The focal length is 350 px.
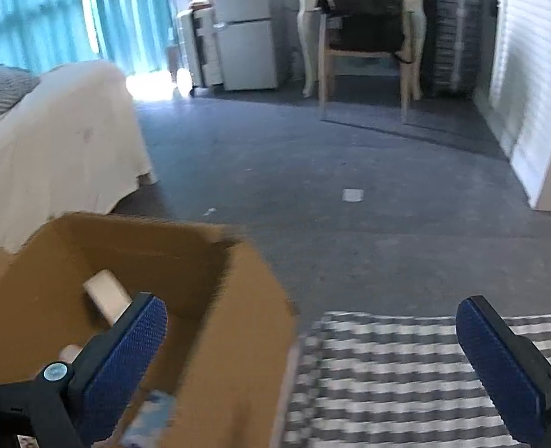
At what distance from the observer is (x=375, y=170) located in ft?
4.738

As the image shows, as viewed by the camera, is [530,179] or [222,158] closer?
[530,179]

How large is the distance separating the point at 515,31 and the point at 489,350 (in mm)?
1772

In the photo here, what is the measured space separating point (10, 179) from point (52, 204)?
0.613 ft

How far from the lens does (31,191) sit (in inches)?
34.87

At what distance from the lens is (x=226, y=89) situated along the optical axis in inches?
94.13

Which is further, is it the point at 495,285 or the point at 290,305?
the point at 495,285

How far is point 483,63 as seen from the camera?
174.7 centimetres

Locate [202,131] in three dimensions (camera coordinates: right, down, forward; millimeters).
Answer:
(-427, -528, 1965)

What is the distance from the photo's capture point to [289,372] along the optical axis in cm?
29.7

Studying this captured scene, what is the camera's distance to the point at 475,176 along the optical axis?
51.89 inches

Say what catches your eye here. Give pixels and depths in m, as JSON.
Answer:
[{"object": "white-covered bed", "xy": [9, 160], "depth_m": 0.800}, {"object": "grey-checked cloth", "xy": [382, 406], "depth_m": 0.257}, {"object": "chair", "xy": [364, 34], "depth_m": 1.453}, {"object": "tissue pack", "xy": [148, 426], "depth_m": 0.257}, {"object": "brown cardboard box", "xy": [221, 320], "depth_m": 0.234}]

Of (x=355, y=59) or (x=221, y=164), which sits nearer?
(x=221, y=164)

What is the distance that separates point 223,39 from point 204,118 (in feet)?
1.923

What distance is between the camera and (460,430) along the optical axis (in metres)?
0.224

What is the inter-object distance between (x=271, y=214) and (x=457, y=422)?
1105mm

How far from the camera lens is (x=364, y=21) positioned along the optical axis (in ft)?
4.595

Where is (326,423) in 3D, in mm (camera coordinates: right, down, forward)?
(37, 159, 247)
